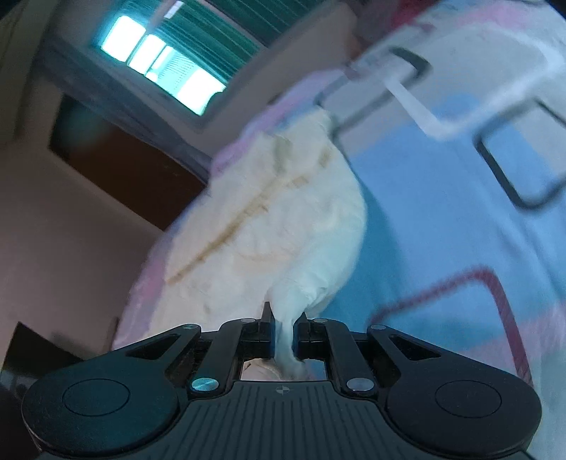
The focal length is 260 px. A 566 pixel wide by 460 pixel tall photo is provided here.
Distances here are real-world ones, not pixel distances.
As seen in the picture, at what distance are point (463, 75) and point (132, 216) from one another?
301.6 centimetres

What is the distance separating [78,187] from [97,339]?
1.605m

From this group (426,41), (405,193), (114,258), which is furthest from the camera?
(114,258)

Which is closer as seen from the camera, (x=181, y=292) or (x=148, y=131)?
(x=181, y=292)

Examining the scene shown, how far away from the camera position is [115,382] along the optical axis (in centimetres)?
5.0

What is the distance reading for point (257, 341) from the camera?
0.094m

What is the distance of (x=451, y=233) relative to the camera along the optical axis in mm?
183

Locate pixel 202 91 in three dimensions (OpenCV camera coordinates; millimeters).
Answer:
(-656, -1250, 1805)

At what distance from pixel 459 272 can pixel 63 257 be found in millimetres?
2792

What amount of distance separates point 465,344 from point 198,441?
0.554 ft

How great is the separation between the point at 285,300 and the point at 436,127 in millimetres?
265

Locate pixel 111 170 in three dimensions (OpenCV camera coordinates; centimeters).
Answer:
(-172.5, -75.5, 215.4)

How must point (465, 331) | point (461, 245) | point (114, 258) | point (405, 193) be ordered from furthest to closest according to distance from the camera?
point (114, 258), point (405, 193), point (461, 245), point (465, 331)

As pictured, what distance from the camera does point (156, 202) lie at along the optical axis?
245.6cm

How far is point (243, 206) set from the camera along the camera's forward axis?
0.436m

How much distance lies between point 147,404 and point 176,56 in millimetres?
2312

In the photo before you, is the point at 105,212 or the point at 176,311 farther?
the point at 105,212

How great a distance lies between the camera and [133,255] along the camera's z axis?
2458mm

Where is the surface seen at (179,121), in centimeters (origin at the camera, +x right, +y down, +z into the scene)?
(-86.4, -103.7, 190.1)

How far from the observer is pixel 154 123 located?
5.912ft

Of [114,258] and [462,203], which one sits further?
[114,258]

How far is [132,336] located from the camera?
64.6 centimetres

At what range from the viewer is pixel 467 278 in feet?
0.513
